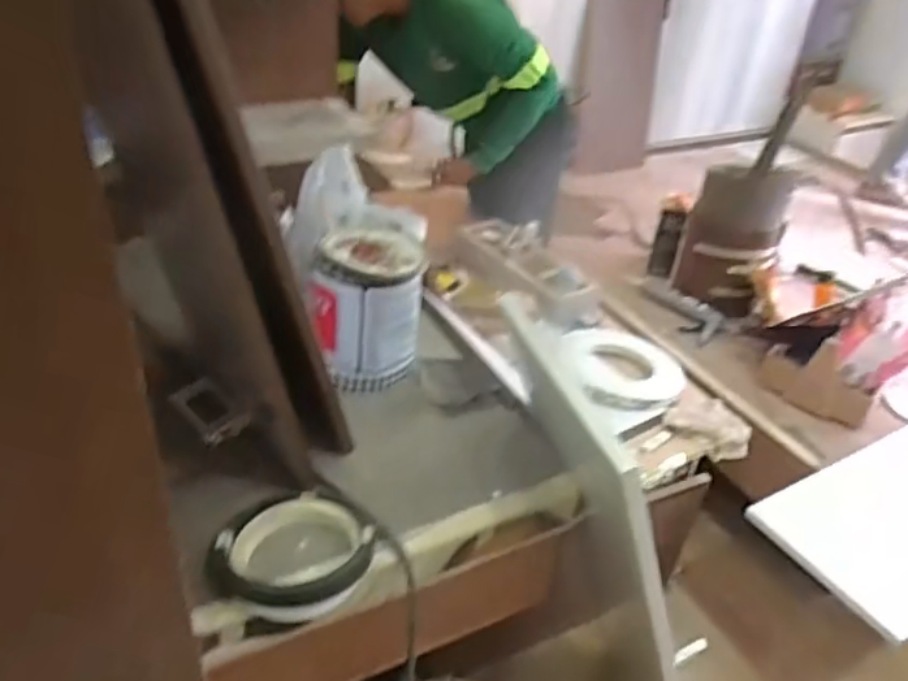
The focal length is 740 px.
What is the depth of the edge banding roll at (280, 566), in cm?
86.5
